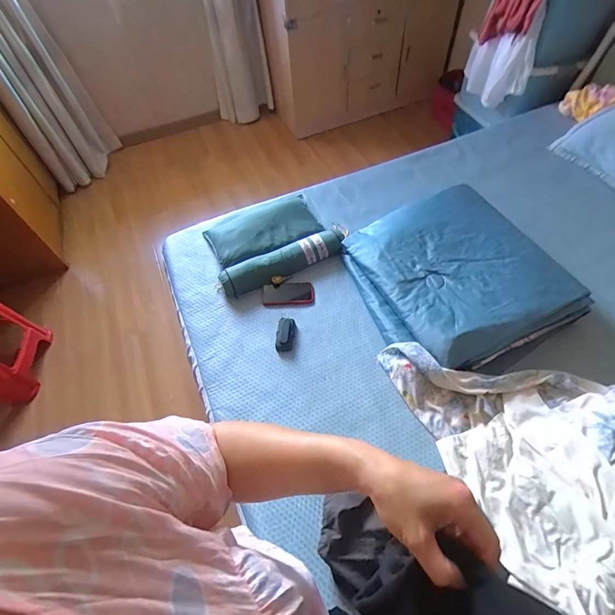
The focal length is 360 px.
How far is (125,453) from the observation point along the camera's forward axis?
26.1 centimetres

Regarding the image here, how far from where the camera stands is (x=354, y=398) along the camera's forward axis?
1.002 meters

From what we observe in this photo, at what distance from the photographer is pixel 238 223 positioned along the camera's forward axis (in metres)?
1.289

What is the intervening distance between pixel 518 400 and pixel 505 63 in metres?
1.485

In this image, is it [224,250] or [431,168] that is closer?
[224,250]

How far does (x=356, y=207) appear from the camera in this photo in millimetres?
1402

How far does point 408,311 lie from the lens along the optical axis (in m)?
1.034

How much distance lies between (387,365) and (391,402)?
0.320 ft

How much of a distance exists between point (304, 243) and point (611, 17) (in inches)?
59.89

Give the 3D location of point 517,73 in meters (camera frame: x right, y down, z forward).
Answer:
(0.921, -1.030, 1.599)

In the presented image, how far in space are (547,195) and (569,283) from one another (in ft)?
2.283

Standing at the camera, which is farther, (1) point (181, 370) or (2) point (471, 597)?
(1) point (181, 370)

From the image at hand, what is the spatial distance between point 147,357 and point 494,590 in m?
1.964

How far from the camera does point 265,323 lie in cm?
113.1

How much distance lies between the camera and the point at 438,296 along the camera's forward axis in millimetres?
1057

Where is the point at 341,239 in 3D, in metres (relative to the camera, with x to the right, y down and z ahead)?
(0.117, -0.237, 1.263)

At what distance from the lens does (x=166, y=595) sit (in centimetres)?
22.2

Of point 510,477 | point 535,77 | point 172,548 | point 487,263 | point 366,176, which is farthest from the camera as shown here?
point 535,77

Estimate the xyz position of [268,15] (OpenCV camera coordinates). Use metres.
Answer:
(-0.213, -1.589, 1.980)

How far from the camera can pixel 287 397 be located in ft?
3.344

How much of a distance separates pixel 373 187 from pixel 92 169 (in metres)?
1.917

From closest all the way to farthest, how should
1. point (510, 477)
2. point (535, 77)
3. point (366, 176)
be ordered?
point (510, 477)
point (366, 176)
point (535, 77)
